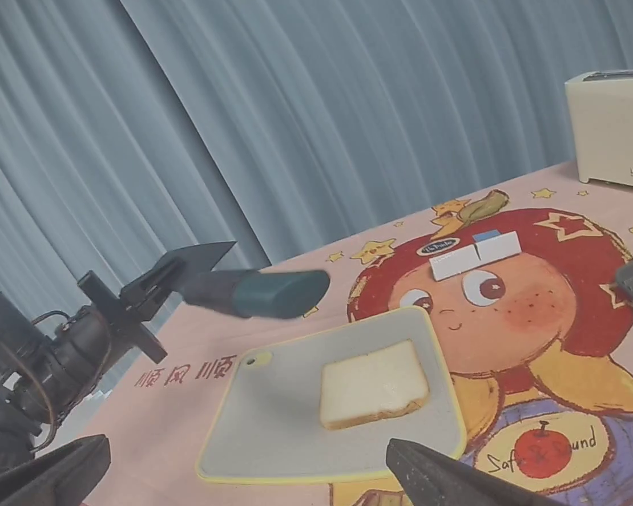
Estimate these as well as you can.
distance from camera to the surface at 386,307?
It's 37.7 centimetres away.
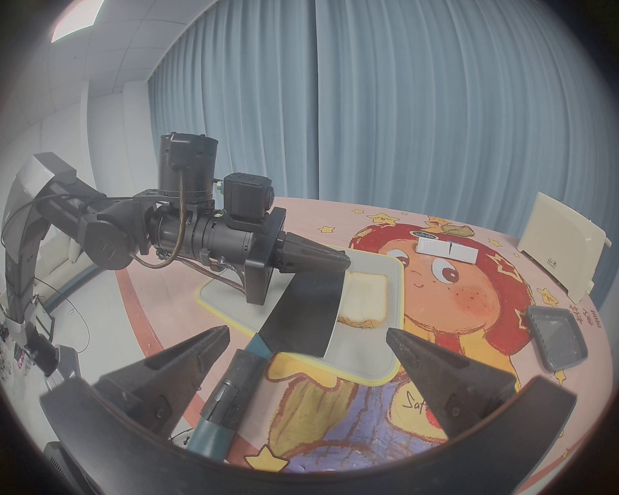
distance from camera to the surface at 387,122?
It's 72.1 centimetres away.
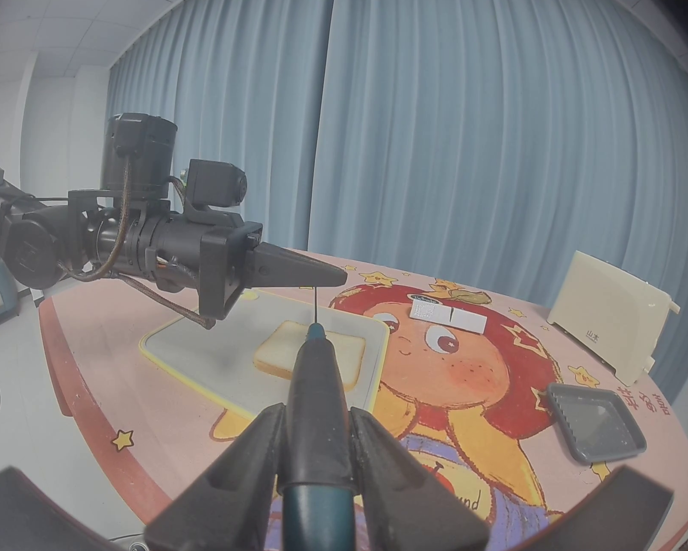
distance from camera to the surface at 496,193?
It's 82.8 centimetres away.
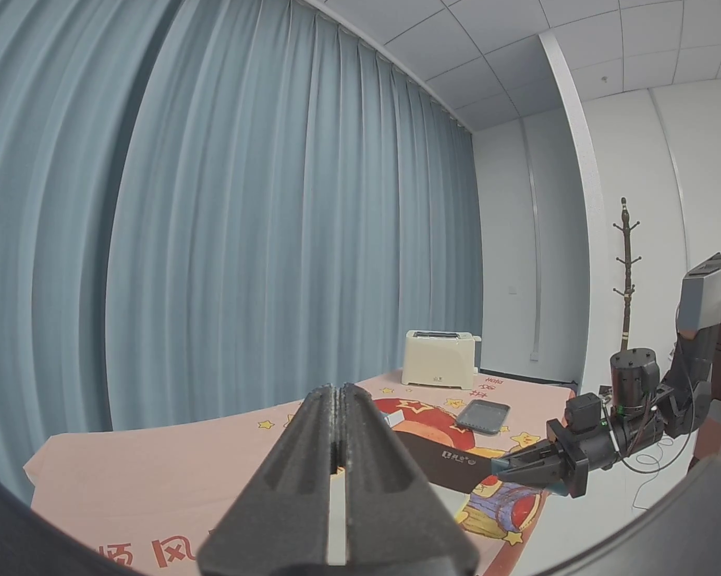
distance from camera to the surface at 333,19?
It's 133.3 centimetres away.
